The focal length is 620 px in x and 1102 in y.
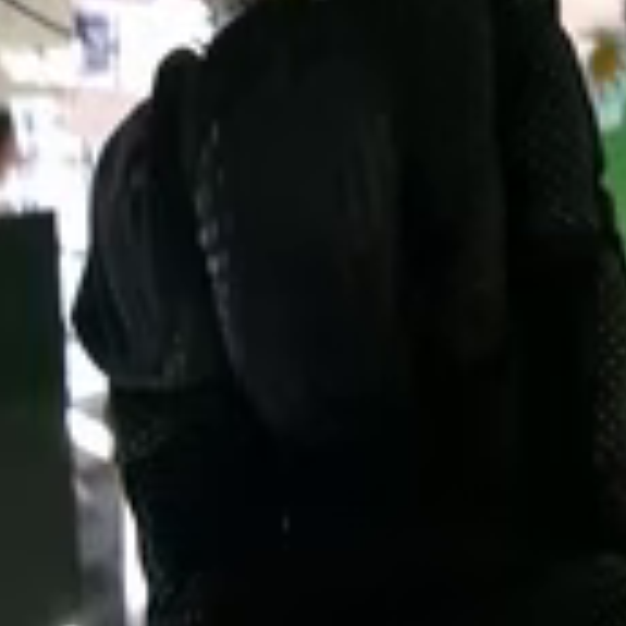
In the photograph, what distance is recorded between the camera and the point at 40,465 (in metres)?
0.966

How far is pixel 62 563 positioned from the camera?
3.274 feet

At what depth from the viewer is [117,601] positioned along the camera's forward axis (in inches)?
163.74

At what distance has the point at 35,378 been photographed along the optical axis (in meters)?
0.955

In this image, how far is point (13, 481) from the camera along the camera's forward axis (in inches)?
36.80
